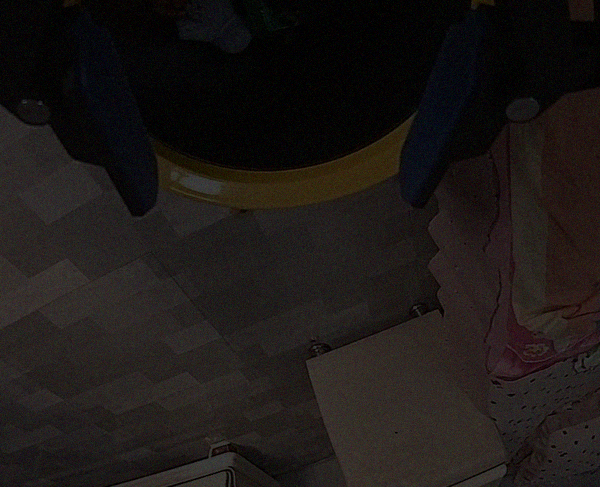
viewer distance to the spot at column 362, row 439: 4.0 ft
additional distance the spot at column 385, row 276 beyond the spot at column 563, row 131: 3.0 ft
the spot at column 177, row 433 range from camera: 5.5 ft
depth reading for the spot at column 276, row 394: 5.4 ft
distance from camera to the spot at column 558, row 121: 1.3 ft
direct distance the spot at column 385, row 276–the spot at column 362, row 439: 1.5 ft
